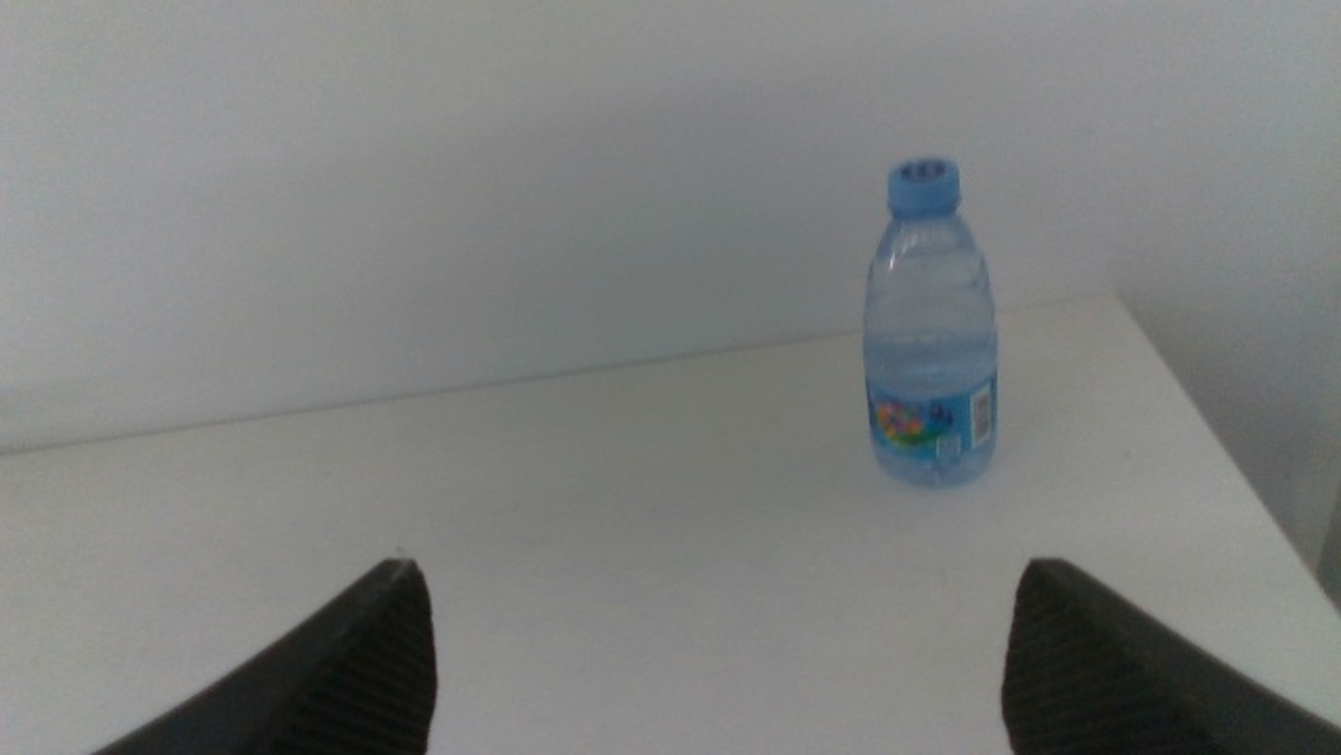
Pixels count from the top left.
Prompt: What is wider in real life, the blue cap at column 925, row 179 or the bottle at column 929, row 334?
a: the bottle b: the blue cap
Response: a

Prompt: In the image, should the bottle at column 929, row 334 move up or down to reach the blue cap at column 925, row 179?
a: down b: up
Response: b

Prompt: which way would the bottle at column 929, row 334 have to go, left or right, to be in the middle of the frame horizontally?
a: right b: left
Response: b

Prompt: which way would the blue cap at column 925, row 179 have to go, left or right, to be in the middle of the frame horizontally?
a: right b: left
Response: b

